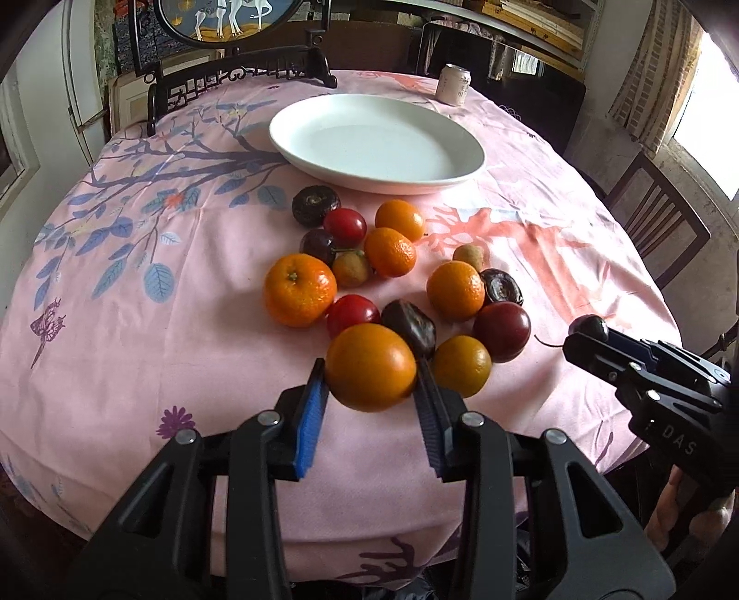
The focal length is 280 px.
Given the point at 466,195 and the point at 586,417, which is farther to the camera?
the point at 466,195

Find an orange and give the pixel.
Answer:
(370, 365)

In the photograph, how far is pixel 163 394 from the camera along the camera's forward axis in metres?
0.13

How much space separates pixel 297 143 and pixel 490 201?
0.23 m

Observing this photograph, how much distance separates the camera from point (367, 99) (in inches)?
14.01

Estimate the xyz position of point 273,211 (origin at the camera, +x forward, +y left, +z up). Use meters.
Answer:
(0.233, 0.085, 0.072)

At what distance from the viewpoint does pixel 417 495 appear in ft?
0.36

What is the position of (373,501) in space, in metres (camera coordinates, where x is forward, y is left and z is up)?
(0.108, -0.002, -0.099)

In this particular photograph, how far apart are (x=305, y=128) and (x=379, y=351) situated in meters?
0.32

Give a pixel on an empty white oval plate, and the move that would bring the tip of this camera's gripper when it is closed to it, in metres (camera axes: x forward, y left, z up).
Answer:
(277,139), offset (0.124, 0.096, 0.195)

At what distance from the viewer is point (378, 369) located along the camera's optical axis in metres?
0.10

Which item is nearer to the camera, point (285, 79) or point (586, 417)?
point (586, 417)

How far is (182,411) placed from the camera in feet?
0.43

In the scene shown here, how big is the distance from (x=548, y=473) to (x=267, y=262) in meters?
0.21

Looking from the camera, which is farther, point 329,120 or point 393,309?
point 329,120

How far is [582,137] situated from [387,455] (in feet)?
5.89

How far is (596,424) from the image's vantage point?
144 mm

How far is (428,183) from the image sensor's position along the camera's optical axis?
0.23 meters

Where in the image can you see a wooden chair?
[656, 222]

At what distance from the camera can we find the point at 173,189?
0.793 ft
